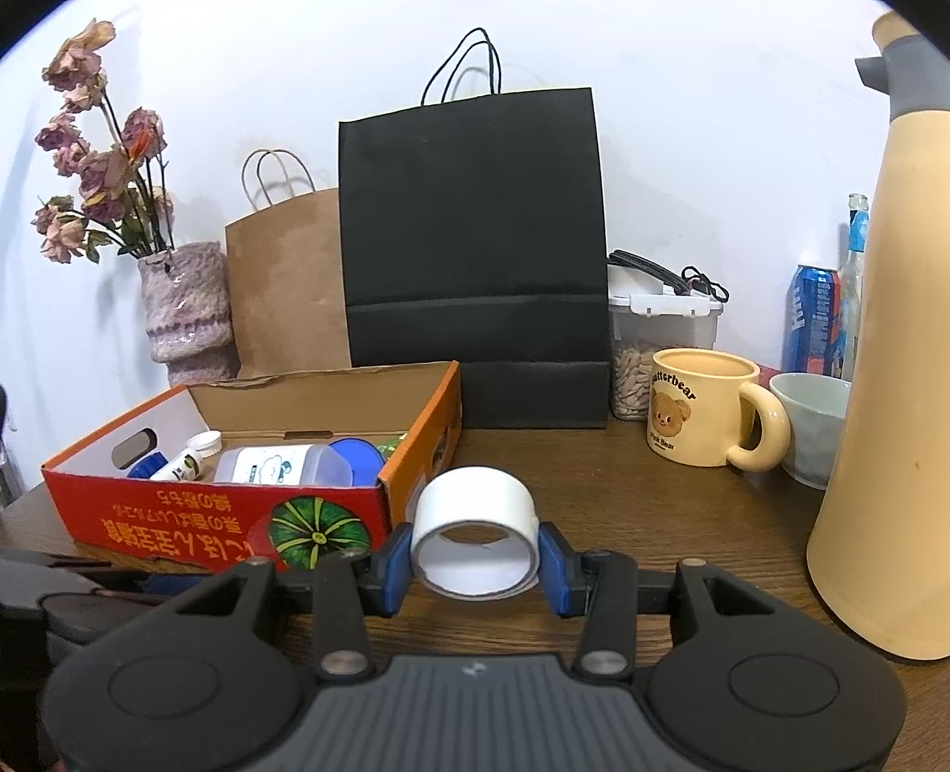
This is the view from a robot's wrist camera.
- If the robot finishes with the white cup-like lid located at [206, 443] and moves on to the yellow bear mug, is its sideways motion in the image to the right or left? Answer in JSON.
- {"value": "right"}
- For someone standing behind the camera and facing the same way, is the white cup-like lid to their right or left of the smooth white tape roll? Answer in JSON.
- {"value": "left"}
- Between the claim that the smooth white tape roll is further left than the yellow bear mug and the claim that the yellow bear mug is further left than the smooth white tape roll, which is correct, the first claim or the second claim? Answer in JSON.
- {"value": "the first claim"}
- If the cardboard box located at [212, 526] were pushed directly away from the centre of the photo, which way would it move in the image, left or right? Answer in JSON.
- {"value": "left"}
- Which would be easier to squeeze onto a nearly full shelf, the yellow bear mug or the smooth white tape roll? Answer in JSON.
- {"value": "the smooth white tape roll"}
